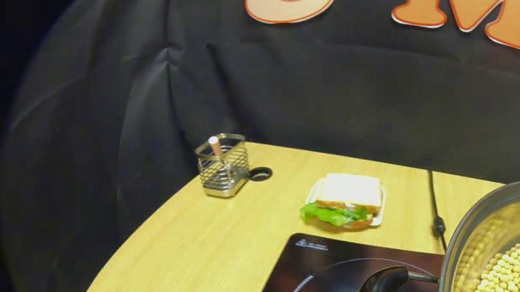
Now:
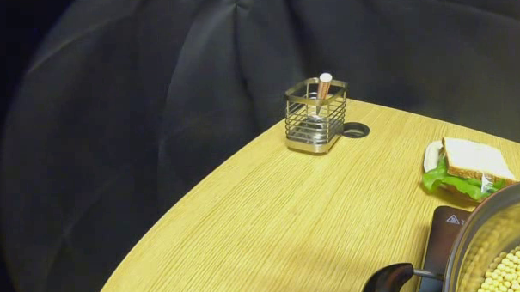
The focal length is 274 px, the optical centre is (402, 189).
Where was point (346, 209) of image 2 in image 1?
[246, 241]
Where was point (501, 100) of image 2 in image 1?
[399, 129]
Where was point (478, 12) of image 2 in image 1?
[365, 49]
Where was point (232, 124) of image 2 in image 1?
[171, 173]
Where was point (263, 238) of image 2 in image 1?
[181, 266]
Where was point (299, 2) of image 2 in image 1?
[218, 56]
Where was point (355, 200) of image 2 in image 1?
[254, 234]
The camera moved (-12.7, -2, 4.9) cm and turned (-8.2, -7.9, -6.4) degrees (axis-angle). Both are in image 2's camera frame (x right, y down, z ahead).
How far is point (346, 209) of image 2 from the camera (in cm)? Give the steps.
In image 1: (246, 241)
Lens distortion: too large to triangulate
Depth by eye: about 38.5 cm
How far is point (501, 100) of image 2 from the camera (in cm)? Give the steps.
In image 1: (399, 129)
Lens distortion: too large to triangulate
Depth by eye: about 58.6 cm
